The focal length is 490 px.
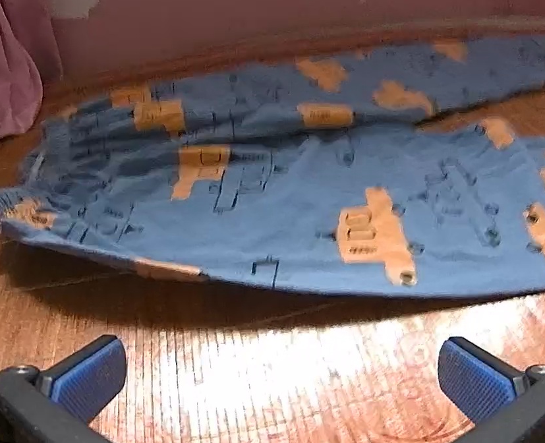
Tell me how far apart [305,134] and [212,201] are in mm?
106

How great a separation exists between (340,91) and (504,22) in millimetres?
390

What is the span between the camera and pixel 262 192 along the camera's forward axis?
32.0cm

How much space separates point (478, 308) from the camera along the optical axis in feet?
0.754

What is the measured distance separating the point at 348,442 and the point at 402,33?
55.7 cm

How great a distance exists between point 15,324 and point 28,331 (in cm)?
1.1

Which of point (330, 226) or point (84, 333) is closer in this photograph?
point (84, 333)

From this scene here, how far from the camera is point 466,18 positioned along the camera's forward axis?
0.656 metres

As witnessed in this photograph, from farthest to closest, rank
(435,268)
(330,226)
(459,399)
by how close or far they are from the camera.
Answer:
(330,226), (435,268), (459,399)

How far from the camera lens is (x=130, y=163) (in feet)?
1.135

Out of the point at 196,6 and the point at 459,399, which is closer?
the point at 459,399

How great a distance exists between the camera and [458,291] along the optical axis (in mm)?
236

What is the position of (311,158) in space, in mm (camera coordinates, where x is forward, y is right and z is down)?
(347, 28, -45)

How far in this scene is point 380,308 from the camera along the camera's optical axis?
23.7 cm

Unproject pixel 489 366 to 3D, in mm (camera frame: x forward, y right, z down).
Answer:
(102, 51, 34)

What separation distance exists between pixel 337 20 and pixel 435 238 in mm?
467

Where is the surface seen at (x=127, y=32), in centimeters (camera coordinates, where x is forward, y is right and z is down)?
(59.9, -19.5, -25.1)

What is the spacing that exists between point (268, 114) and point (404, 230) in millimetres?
150

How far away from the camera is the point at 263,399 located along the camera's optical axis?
0.653 ft

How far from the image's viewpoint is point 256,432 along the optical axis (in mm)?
186

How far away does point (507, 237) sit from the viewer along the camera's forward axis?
0.880ft

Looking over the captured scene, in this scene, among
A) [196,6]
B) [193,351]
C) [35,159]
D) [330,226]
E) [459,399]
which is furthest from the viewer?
[196,6]

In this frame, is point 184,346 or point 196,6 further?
point 196,6
